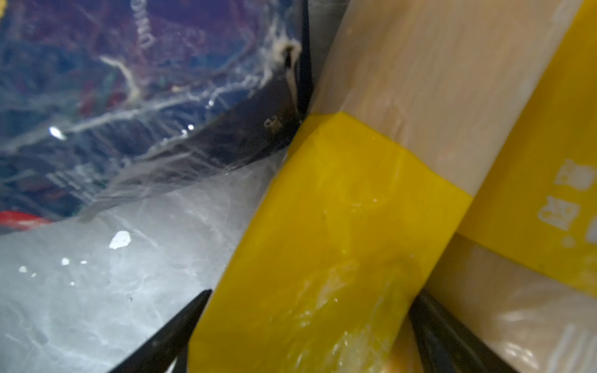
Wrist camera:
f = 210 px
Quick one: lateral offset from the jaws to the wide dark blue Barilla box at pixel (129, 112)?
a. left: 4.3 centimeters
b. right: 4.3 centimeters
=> a.
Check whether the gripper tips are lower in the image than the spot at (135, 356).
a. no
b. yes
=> a.
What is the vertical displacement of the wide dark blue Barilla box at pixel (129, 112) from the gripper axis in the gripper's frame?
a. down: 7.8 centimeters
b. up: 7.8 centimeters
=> b.
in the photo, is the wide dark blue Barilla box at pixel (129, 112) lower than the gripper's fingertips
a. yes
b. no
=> b.
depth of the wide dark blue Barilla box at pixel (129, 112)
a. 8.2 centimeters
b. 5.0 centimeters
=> b.
